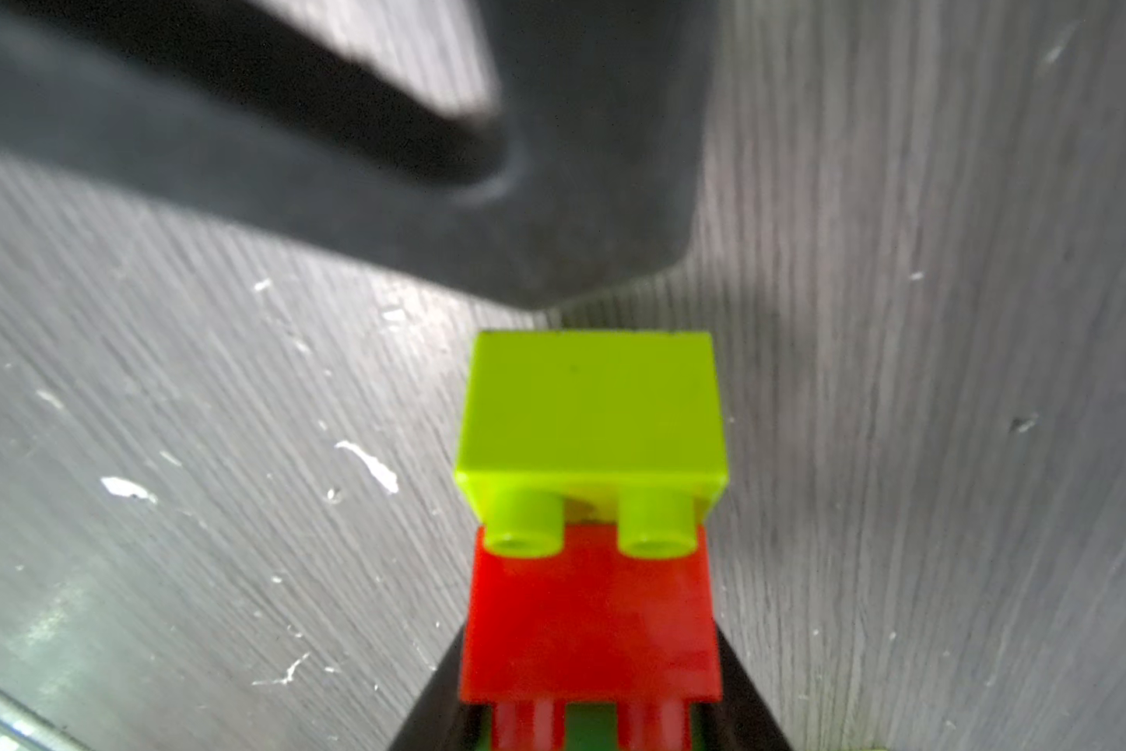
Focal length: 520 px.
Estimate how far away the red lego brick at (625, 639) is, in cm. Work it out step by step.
True size ≈ 3.2 cm
Edges: (464, 640), (715, 639)
Apparent size = √((715 − 464)² + (640 − 639)²) = 251 px
Distance from the camera = focal length × true size / apparent size = 520 × 3.2 / 251 = 6.6 cm
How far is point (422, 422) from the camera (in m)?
0.103
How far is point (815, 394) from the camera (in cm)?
9.4
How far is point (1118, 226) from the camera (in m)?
0.075
